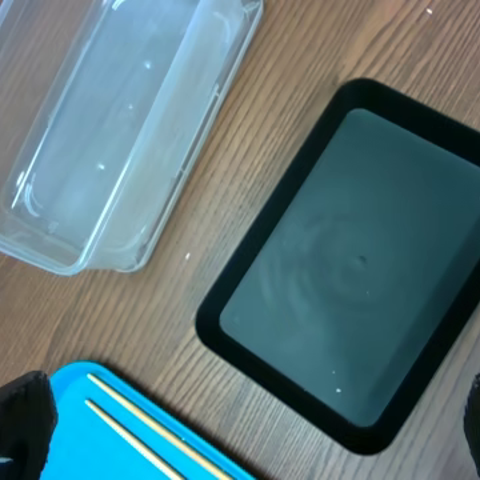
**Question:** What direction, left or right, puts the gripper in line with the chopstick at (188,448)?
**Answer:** Left

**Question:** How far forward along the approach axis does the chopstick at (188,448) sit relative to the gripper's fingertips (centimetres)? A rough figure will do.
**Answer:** Approx. 20 centimetres

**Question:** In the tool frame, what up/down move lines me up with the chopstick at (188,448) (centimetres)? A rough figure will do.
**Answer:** Down by 26 centimetres

